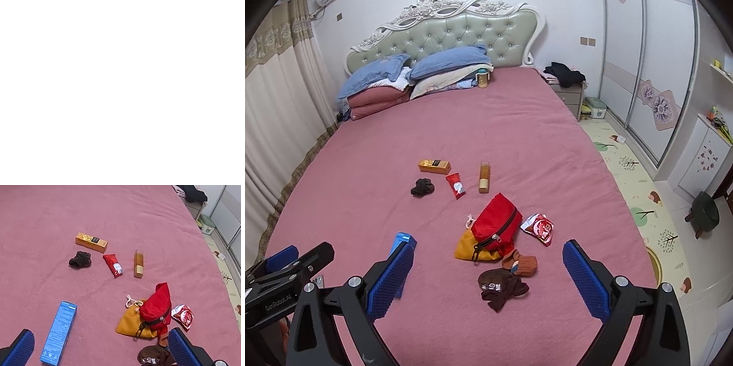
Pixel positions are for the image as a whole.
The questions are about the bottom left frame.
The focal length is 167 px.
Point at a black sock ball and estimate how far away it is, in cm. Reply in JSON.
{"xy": [79, 260], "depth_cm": 56.3}
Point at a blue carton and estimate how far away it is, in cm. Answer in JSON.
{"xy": [59, 334], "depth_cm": 39.7}
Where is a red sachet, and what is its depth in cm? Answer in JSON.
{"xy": [113, 265], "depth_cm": 58.9}
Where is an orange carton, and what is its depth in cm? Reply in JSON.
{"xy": [91, 242], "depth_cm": 62.9}
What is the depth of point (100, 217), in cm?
80.2
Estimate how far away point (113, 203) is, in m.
0.918
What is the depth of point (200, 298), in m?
0.573
